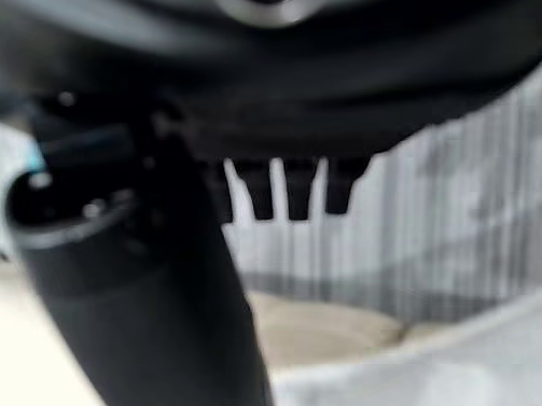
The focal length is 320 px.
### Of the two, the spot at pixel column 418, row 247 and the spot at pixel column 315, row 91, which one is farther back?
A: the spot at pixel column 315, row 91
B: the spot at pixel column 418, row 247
B

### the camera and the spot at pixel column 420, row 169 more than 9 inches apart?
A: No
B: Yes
B

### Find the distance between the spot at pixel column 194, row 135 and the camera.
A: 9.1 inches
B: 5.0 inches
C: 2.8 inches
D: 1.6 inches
C

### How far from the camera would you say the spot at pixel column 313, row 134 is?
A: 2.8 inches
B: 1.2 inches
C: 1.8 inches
A

